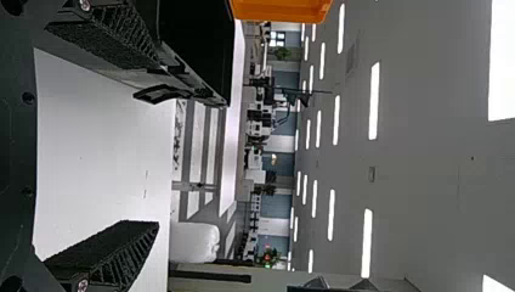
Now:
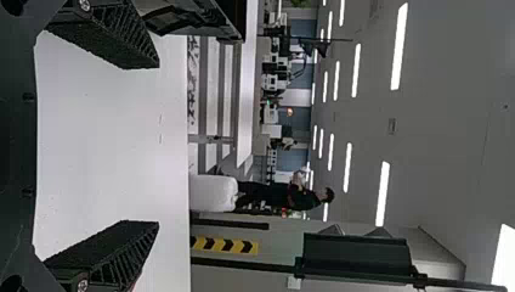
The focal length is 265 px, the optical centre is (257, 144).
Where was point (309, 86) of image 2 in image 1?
[292, 133]
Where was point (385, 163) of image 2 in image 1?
[368, 211]
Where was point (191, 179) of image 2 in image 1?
[172, 226]
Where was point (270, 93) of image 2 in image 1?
[254, 138]
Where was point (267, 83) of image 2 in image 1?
[252, 129]
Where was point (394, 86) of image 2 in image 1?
[372, 136]
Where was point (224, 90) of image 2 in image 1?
[209, 136]
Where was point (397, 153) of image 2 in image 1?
[378, 201]
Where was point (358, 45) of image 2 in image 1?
[338, 97]
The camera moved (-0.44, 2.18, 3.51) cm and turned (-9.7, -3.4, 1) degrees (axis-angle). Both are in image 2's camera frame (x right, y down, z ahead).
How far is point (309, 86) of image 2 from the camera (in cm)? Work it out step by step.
Same point in image 1: (292, 133)
Lens distortion: small
Corrected for the turn = (292, 133) rotated by (9.7, 3.4, -1) degrees = (309, 86)
Shift in x = 309 - 309 = 0 px, too small to triangulate
Depth by eye ≈ 1039.6 cm
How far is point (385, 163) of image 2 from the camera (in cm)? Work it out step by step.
Same point in image 1: (368, 211)
Lens distortion: small
Corrected for the turn = (368, 211) rotated by (9.7, 3.4, -1) degrees = (384, 164)
Shift in x = 384 - 385 = -1 px, too small to triangulate
Depth by eye ≈ 427.5 cm
